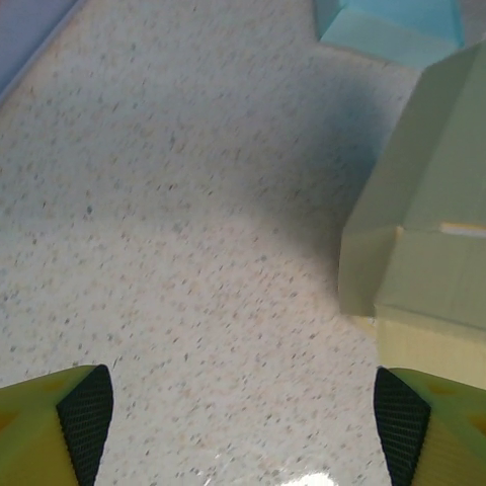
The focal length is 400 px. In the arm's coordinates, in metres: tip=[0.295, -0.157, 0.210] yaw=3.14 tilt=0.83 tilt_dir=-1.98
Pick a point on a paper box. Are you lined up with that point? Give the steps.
Paper box: at (410, 32)
Going straight down, the gripper lands at: (133, 363)
Gap right in the image ≈ 0.235 m
Gap up in the image ≈ 0.308 m
Image right, in the arm's axes = (cos(yaw), sin(yaw)) = (cos(3.14), sin(3.14)) = (-1.000, 0.002)
Image up, in the arm's axes = (-sin(yaw), cos(yaw)) = (-0.002, -1.000)
Move = gap right × image right + gap up × image up = 0.235 × (-1.000, 0.002) + 0.308 × (-0.002, -1.000) = (-0.236, -0.308) m
New position = tip + move = (0.295, -0.157) + (-0.236, -0.308) = (0.059, -0.465) m
Length of the move = √((-0.236)² + (-0.308)²) = 0.388 m
Lined up (within 0.02 m)? 0.388 ≥ 0.02, so no
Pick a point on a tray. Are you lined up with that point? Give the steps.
Tray: at (25, 25)
Going straight down, the gripper lands at: (133, 363)
Gap right in the image ≈ -0.096 m
Gap up in the image ≈ 0.235 m
Image right, in the arm's axes = (cos(yaw), sin(yaw)) = (cos(3.14), sin(3.14)) = (-1.000, 0.002)
Image up, in the arm's axes = (-sin(yaw), cos(yaw)) = (-0.002, -1.000)
Move = gap right × image right + gap up × image up = -0.096 × (-1.000, 0.002) + 0.235 × (-0.002, -1.000) = (0.096, -0.235) m
New position = tip + move = (0.295, -0.157) + (0.096, -0.235) = (0.391, -0.392) m
Length of the move = √(0.096² + (-0.235)²) = 0.254 m
Lined up (within 0.02 m)? 0.254 ≥ 0.02, so no
